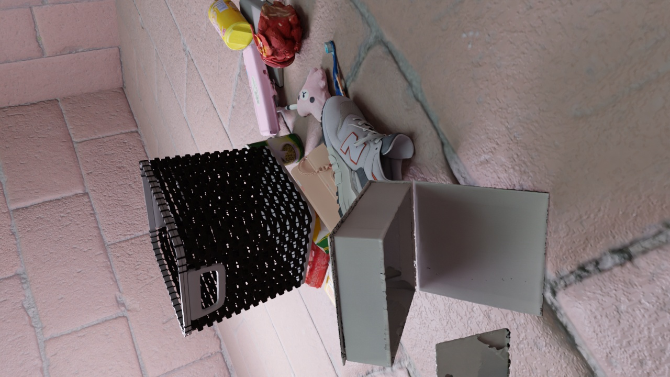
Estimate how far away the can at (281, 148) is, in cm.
104.7
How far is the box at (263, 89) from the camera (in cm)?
109.6
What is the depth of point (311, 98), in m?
0.85
